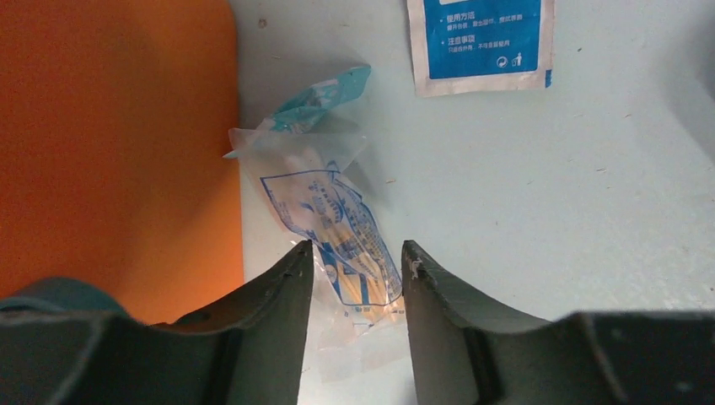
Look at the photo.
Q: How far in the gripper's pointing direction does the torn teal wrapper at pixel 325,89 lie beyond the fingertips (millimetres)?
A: 48
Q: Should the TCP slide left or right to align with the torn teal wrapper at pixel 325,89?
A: left
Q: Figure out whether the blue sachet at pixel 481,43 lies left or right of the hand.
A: right
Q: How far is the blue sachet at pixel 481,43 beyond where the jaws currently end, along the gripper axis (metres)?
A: 0.042
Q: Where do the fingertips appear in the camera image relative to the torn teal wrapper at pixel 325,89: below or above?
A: below
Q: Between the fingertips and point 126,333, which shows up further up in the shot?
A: the fingertips
